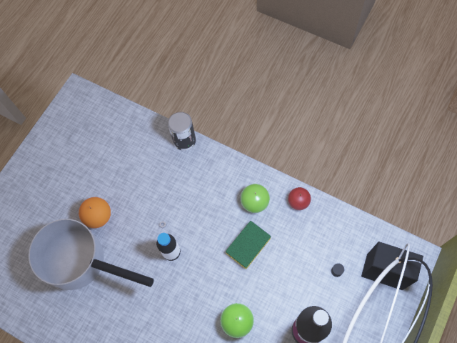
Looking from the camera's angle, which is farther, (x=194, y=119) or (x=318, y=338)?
(x=194, y=119)

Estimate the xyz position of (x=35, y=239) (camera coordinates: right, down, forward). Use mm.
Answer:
(-495, 173, 1385)

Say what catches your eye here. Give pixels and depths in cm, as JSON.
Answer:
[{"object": "can", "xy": [182, 131], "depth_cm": 144.6}, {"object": "sponge", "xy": [248, 244], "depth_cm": 142.5}]

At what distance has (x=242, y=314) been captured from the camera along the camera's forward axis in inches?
51.69

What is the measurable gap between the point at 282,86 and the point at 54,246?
1.354 meters

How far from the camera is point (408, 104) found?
7.858 feet

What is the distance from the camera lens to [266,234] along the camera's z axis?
4.700 ft

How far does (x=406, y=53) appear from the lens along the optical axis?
2491 mm

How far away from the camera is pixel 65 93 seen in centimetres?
164.3

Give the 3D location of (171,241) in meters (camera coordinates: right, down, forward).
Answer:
(-0.142, 0.174, 1.337)

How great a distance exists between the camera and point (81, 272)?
1436 millimetres

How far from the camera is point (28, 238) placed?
1.480m

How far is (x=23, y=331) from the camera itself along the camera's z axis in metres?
1.391

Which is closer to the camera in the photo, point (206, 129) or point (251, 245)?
point (251, 245)

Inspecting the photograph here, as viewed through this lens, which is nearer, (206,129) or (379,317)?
(379,317)

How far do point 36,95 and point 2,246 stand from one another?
118.2 cm

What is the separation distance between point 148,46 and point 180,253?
4.577ft

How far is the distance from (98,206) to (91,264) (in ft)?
0.520
